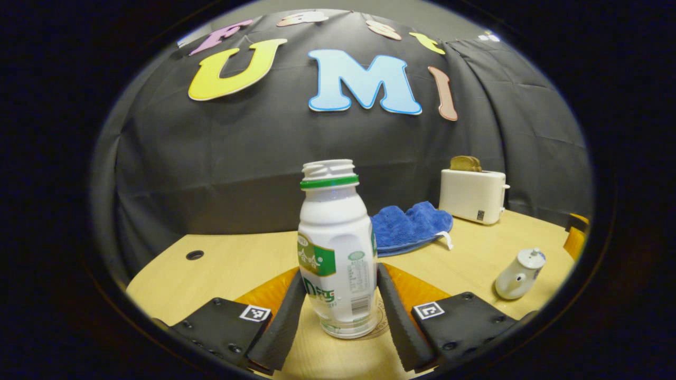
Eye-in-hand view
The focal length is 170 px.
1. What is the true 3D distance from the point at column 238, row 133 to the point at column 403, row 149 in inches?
20.1 inches
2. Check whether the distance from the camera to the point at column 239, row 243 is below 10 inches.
no
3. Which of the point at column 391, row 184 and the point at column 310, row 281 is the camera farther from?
the point at column 391, row 184
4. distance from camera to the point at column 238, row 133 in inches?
15.7 inches
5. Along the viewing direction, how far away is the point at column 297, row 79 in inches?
16.0 inches
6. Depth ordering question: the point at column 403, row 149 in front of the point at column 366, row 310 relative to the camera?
no
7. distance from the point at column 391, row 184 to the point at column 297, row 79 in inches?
19.2 inches
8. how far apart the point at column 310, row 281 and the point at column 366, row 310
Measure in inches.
2.2 inches
